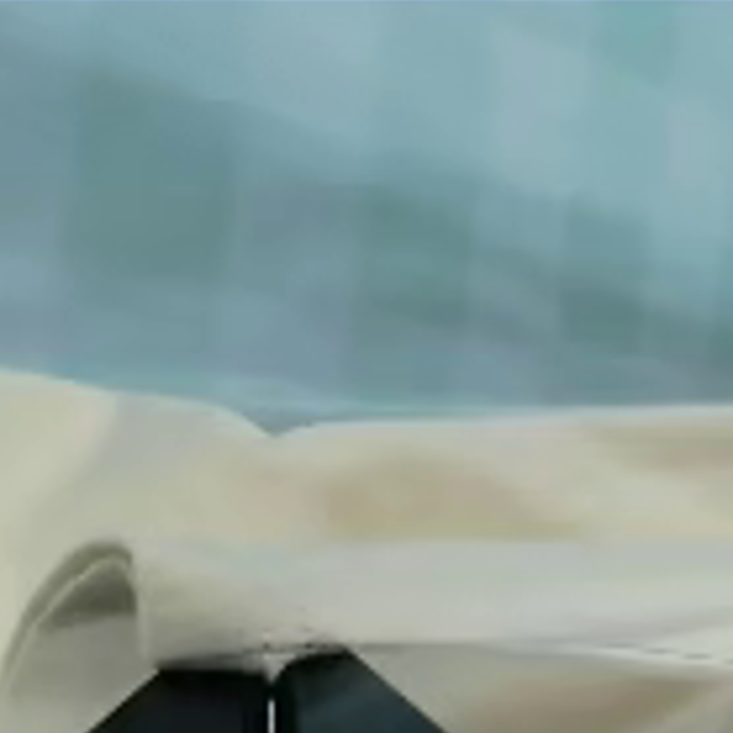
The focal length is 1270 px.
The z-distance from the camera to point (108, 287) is 25.5 cm.
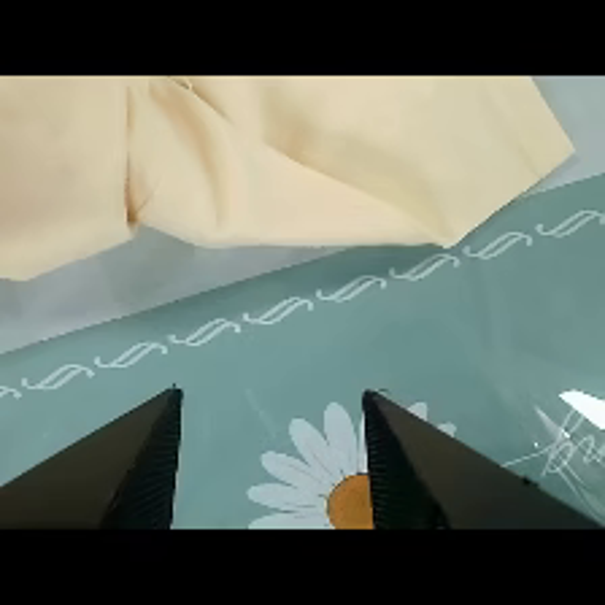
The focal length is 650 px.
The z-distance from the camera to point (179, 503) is 31.6 cm.
